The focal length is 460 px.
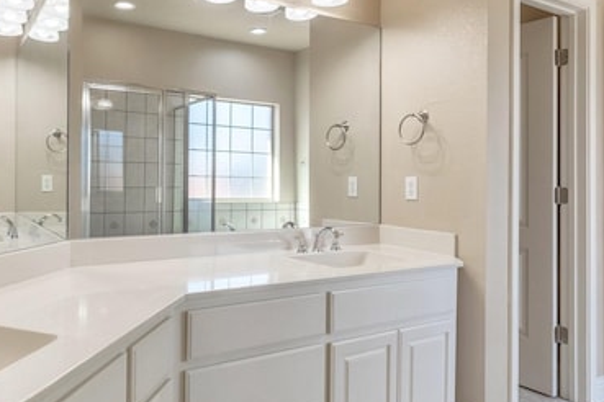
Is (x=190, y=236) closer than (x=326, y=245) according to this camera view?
Yes

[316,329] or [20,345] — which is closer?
[20,345]

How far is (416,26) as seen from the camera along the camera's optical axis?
2.47m

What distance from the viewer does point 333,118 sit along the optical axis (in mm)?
2567

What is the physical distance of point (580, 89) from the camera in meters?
2.72

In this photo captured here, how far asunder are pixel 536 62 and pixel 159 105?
2181mm

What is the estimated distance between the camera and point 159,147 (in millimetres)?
1990

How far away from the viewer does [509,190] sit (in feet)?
7.61

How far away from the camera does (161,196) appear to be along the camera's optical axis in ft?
6.49

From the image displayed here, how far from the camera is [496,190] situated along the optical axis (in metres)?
2.27

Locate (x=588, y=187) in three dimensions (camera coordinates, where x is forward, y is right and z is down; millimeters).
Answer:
(2721, 1444, -85)

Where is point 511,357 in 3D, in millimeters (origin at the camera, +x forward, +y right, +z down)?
(2348, 910, 697)

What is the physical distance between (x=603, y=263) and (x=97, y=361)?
9.05ft

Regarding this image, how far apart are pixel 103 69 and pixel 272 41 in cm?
90

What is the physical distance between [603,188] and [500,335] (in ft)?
3.61

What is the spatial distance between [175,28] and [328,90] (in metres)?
0.91

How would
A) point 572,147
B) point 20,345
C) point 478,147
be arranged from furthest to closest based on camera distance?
point 572,147 > point 478,147 > point 20,345

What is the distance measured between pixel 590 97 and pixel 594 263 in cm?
88

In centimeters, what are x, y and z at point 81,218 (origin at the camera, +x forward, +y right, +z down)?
(174, -90, 7)

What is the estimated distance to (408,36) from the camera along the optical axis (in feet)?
8.23

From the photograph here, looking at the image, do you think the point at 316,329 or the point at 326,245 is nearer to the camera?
the point at 316,329

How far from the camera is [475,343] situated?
7.50ft

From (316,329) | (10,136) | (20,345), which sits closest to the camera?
(20,345)
